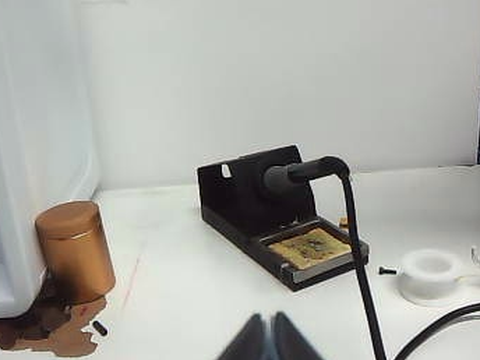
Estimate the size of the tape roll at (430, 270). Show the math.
Physical span ≈ 4.1 cm
Opposite edges: (400, 271), (456, 282)
Span in pixels = sqrt((456 - 400)^2 + (282 - 271)^2) = 57 px
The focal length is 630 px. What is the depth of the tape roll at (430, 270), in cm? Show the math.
Depth = focal length * physical span / span in pixels = 630 * 4.1 / 57 = 45.3 cm
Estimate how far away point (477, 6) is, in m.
0.67
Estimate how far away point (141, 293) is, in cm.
49.5
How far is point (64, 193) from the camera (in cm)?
55.3
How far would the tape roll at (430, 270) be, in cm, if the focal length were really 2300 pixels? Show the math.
Depth = focal length * physical span / span in pixels = 2300 * 4.1 / 57 = 165.4 cm
